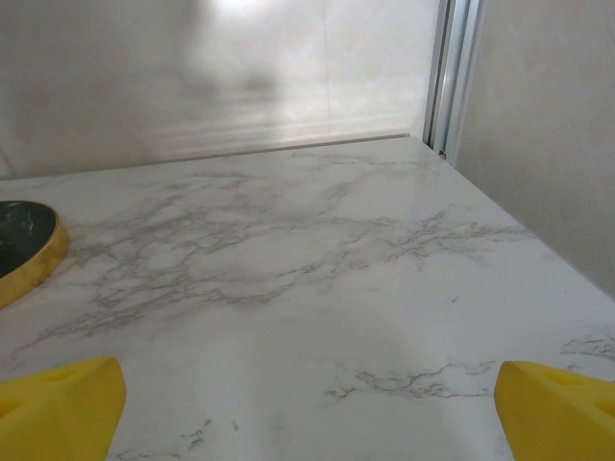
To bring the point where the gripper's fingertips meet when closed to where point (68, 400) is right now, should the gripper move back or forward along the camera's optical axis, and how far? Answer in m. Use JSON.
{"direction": "back", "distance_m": 0.019}

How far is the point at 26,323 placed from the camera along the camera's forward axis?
0.829 ft

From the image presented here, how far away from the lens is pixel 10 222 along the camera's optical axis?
1.050 ft

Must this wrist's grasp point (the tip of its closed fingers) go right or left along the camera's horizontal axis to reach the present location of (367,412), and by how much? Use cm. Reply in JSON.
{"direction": "right", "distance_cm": 3.1}

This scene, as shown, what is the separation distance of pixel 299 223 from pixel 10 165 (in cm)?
36.1

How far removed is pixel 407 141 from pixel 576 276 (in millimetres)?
273

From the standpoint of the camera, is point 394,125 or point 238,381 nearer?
point 238,381

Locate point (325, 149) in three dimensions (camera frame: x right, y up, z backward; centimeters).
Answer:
(2.3, 10.7, -48.0)

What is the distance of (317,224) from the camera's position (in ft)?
1.115

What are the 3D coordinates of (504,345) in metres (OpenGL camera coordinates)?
(0.119, -0.067, -0.226)

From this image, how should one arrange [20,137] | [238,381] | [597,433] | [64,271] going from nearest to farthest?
[597,433] < [238,381] < [64,271] < [20,137]

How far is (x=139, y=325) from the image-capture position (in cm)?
24.9

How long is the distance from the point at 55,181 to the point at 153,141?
0.118 m

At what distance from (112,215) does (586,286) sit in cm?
40.2

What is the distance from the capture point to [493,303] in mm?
254

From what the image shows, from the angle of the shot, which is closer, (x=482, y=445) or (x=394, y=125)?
(x=482, y=445)

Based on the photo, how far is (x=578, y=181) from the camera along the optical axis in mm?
329

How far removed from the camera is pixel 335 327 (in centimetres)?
24.1

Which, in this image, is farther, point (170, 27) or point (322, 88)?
point (322, 88)

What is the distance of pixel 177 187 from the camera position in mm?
406

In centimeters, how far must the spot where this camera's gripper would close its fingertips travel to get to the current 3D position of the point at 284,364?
13.4

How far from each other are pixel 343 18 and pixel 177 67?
0.642ft

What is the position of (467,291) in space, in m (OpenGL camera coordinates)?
(0.112, -0.041, -0.264)

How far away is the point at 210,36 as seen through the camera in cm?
41.0

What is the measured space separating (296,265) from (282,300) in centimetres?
3.8

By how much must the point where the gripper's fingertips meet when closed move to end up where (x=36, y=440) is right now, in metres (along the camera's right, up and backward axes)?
(-0.048, 0.000, 0.027)

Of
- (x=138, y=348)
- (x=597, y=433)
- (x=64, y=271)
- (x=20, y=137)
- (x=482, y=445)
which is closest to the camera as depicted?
(x=597, y=433)
